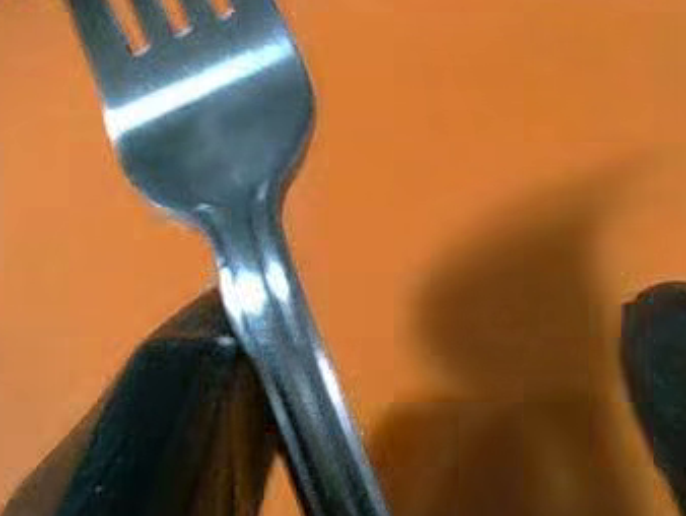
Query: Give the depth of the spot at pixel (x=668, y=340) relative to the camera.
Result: Around 0.087 m
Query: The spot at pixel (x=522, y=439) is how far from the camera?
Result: Around 0.103 m
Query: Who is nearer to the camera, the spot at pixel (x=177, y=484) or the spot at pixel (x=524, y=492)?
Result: The spot at pixel (x=177, y=484)
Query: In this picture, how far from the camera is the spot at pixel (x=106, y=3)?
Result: Around 0.116 m
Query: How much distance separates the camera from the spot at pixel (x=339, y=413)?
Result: Around 0.086 m
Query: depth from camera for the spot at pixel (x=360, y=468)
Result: Around 0.084 m
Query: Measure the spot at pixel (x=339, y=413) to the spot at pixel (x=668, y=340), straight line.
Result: Around 0.036 m
